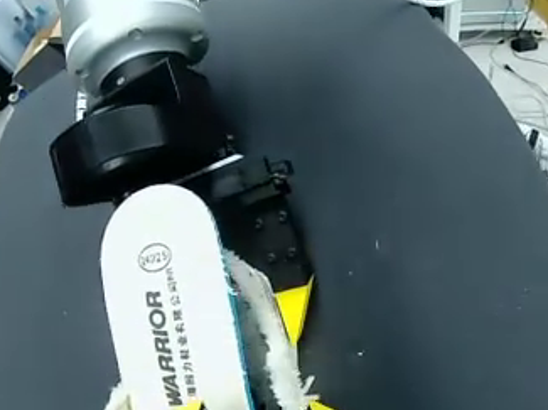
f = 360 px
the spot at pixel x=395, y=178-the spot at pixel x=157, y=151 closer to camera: spot at pixel x=157, y=151
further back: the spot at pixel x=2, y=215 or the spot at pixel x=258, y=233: spot at pixel x=2, y=215
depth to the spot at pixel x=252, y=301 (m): 0.18
